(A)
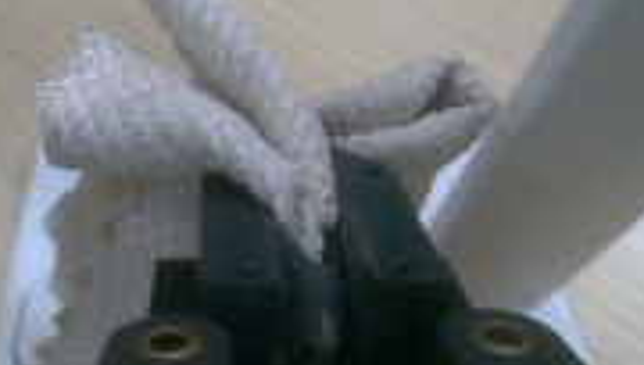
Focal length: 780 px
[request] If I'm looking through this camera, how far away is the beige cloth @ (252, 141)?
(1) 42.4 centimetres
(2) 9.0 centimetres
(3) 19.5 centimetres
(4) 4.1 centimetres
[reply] 2
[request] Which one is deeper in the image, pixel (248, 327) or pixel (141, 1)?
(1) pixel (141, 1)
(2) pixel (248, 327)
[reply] 1
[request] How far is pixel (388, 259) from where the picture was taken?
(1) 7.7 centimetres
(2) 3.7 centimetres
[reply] 1
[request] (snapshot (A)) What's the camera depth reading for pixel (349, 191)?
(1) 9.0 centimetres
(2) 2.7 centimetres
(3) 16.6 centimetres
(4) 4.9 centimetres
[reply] 1
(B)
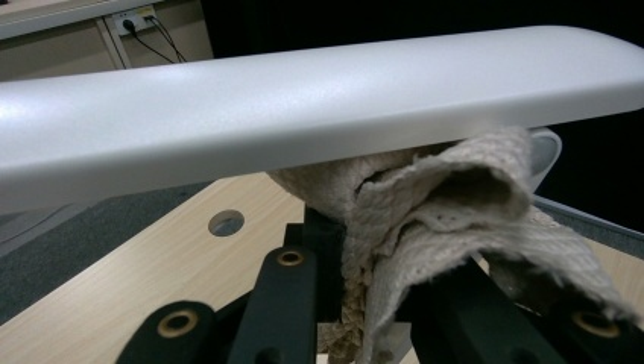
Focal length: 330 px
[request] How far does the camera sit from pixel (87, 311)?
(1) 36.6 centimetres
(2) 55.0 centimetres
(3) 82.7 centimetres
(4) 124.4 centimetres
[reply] 1
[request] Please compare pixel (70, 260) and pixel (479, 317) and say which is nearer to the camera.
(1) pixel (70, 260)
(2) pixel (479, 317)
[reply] 2
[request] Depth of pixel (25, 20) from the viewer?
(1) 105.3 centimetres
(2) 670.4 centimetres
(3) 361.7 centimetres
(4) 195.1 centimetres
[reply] 1
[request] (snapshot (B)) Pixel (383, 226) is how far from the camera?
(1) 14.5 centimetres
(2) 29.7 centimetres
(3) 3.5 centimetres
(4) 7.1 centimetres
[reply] 4
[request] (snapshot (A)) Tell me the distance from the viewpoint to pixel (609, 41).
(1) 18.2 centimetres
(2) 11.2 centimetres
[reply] 2
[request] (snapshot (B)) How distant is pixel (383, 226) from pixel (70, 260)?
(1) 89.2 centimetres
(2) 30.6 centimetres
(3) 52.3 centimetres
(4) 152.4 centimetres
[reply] 4
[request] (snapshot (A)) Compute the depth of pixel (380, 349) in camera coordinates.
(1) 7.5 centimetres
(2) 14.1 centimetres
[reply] 1
